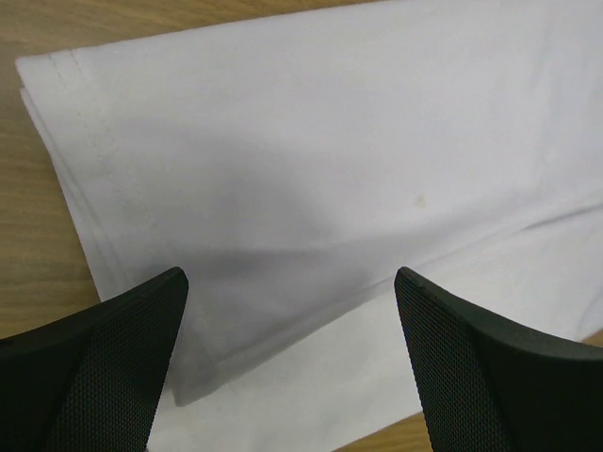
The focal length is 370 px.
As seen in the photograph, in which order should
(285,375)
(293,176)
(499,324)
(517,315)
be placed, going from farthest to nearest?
(517,315)
(285,375)
(293,176)
(499,324)

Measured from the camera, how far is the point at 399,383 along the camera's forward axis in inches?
8.38

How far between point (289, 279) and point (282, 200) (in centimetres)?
3.8

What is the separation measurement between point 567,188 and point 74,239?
269 mm

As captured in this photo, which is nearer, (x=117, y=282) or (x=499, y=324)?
(x=499, y=324)

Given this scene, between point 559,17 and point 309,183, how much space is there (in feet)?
0.552

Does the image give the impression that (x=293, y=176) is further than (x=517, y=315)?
No

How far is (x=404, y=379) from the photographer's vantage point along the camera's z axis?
0.214 metres

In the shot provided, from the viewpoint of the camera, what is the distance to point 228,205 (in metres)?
0.158

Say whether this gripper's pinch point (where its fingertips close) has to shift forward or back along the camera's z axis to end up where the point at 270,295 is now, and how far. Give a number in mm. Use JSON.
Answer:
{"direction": "forward", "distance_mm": 24}

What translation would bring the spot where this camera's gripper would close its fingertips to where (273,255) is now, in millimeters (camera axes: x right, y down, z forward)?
(-8, -7, 21)

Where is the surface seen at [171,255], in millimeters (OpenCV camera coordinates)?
(-56, 11, 154)

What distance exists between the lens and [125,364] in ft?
0.330

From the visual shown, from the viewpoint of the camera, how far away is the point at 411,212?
191 mm

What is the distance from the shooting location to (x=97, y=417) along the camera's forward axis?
3.43 inches

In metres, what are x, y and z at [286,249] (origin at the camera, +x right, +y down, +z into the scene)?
(-0.008, 0.009, 0.171)

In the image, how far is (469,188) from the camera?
20.1cm

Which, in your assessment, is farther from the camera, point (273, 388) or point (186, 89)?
point (273, 388)

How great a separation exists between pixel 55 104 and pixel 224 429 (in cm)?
15.9

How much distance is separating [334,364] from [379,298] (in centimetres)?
4.2

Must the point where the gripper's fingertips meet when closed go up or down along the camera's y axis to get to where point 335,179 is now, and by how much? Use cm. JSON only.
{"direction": "up", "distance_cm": 4.3}

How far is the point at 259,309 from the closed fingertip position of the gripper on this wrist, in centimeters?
3.3

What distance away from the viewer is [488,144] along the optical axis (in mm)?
199

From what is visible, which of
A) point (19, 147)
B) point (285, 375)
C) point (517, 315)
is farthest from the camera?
point (517, 315)

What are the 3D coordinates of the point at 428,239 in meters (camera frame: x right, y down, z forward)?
(0.067, 0.005, 0.198)

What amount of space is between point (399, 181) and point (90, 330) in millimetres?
147

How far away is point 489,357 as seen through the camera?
7.5 centimetres
